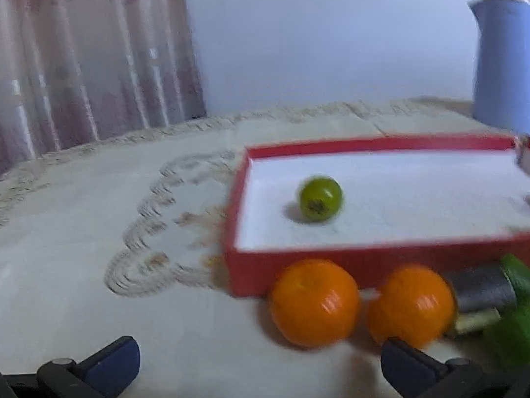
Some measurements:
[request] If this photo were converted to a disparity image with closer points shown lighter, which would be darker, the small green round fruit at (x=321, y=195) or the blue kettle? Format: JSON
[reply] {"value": "the blue kettle"}
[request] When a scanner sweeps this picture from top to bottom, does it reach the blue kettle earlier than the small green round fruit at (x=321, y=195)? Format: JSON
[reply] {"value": "yes"}
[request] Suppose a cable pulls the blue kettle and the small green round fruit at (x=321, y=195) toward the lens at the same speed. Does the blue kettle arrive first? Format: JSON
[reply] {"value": "no"}
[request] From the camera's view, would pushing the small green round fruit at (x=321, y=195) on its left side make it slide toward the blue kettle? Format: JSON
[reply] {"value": "yes"}
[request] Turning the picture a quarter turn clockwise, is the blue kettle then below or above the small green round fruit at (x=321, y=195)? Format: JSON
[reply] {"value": "below"}
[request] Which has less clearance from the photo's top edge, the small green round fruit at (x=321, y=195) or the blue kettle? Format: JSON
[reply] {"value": "the blue kettle"}
